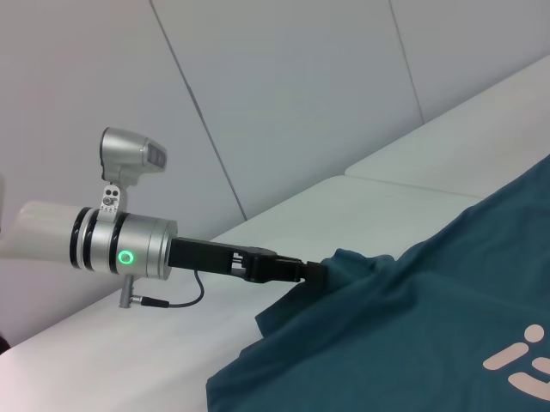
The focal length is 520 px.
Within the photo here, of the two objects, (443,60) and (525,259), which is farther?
(443,60)

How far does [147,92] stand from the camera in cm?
77.2

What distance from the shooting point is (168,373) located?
1.695 feet

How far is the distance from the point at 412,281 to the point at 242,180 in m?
0.454

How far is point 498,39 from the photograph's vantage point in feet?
3.268

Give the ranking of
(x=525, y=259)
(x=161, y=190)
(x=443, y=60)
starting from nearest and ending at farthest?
(x=525, y=259)
(x=161, y=190)
(x=443, y=60)

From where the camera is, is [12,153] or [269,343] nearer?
[269,343]

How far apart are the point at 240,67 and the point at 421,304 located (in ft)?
1.703

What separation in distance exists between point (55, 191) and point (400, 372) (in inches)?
22.32

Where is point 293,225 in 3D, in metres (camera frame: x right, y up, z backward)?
(0.020, -0.024, -0.742)

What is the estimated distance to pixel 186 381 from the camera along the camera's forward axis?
0.494 meters

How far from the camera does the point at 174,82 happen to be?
784 millimetres

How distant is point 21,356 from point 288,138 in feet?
1.674

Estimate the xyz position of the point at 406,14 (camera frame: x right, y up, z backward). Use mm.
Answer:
(220, 337, -910)

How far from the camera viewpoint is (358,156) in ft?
3.077

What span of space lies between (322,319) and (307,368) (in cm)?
5.3

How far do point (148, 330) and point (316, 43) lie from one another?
0.527m

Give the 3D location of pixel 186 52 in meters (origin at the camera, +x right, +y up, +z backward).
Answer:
(-0.141, 0.234, -0.786)

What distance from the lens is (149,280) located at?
0.769 metres

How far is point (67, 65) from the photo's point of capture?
721mm

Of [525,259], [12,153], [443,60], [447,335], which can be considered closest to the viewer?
[447,335]

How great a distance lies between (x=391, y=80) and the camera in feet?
3.055

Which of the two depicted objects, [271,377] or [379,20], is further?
[379,20]
